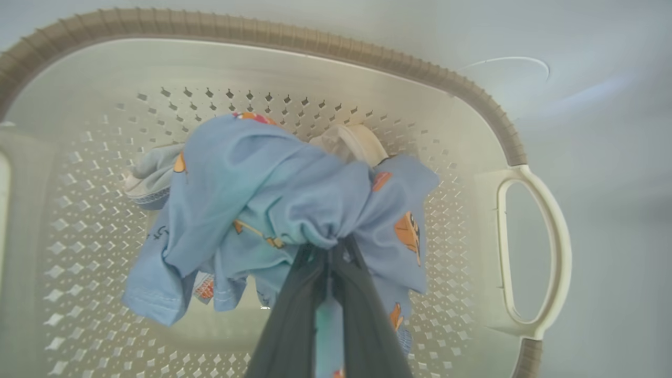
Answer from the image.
Of the pair the basket at pixel x=367, y=50 and the spot at pixel x=108, y=218, the one farther out is the spot at pixel x=108, y=218.
Of the pair the spot at pixel x=598, y=276 and the spot at pixel x=121, y=127, the one farther out is the spot at pixel x=598, y=276.
Of the pair the spot at pixel x=184, y=67 and the spot at pixel x=491, y=332, the one farther out is the spot at pixel x=491, y=332.
The z-distance from the camera to the spot at pixel x=497, y=24 is 6.3 inches.
Measured from the camera, the spot at pixel x=455, y=231 is 7.6 inches away.
Between the spot at pixel x=497, y=24 and the basket at pixel x=367, y=50, the distance is 3.4 inches.
A string stretched from the spot at pixel x=121, y=127 to the spot at pixel x=108, y=218 would measure 2.8 inches.
